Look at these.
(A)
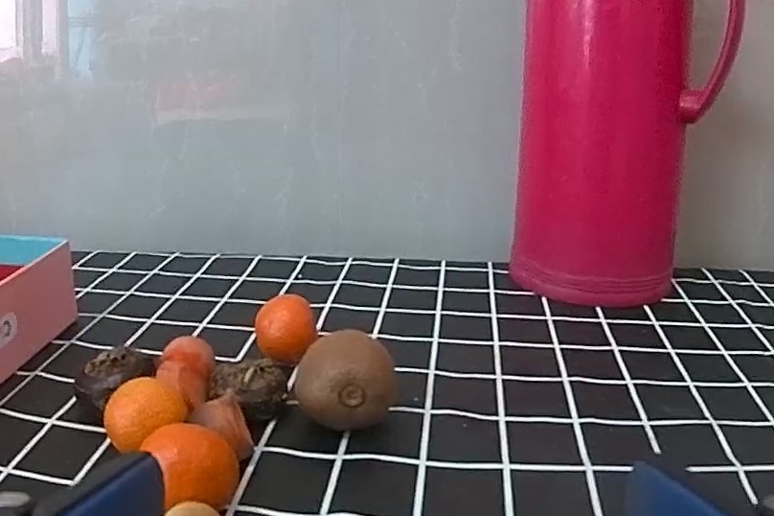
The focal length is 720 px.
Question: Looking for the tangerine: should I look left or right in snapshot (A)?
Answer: left

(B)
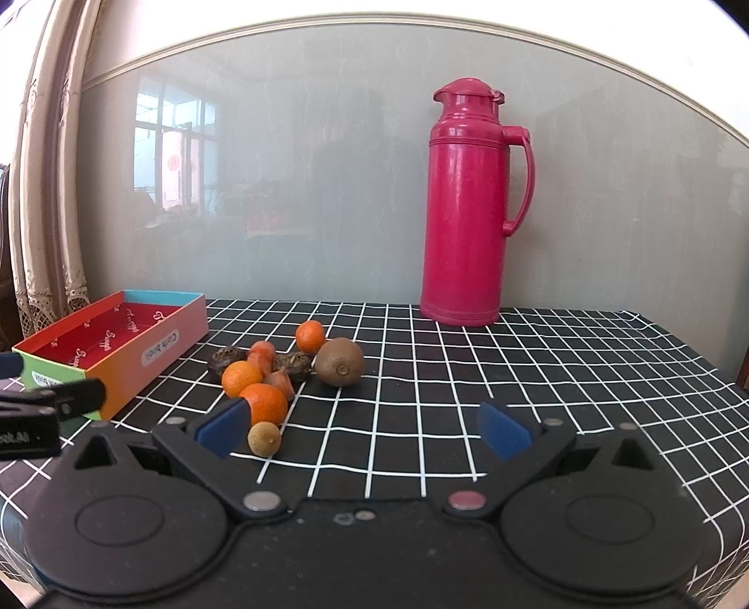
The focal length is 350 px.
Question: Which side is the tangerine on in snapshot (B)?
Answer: left

